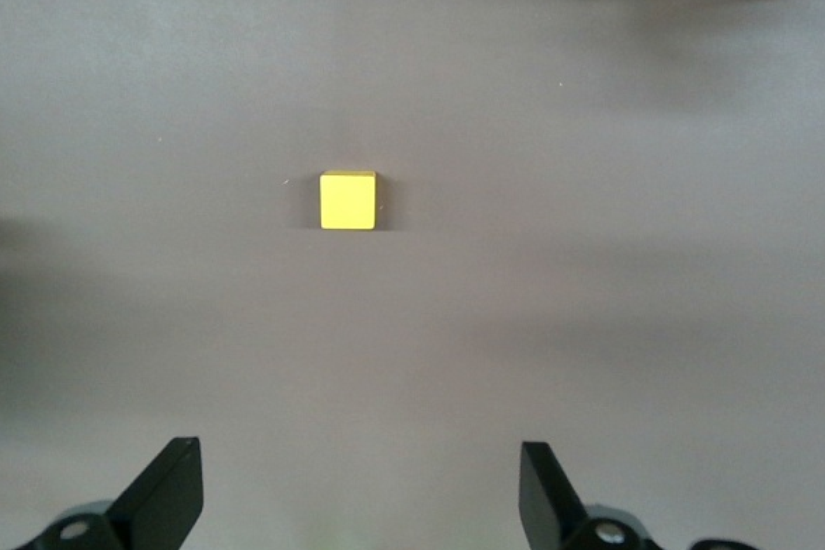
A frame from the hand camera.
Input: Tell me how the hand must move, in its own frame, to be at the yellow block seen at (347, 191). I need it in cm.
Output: It's 3.6 cm left, 8.1 cm up and 34.6 cm forward in the gripper's frame.
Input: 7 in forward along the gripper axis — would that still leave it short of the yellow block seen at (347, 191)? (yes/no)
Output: yes
